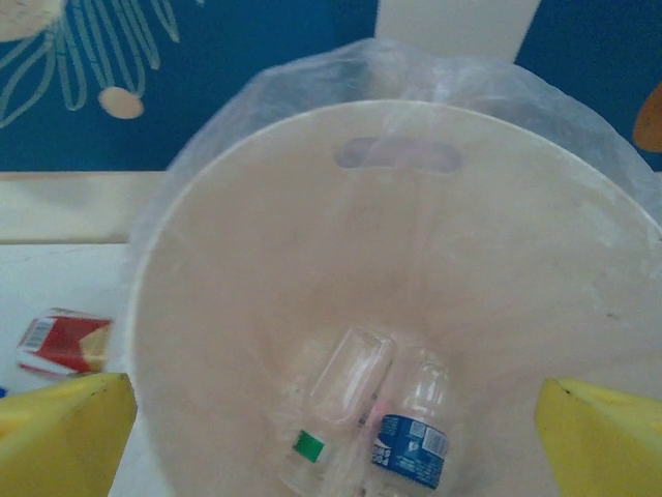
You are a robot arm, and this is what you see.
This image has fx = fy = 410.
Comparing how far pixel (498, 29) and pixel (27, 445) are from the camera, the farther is pixel (498, 29).
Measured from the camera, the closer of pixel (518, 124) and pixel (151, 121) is pixel (518, 124).
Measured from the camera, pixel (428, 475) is 34.7 cm away.
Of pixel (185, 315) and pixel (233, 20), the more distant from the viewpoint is pixel (233, 20).
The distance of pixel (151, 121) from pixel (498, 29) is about 32.0 cm.
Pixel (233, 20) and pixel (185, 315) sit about 23.5 cm from each other.
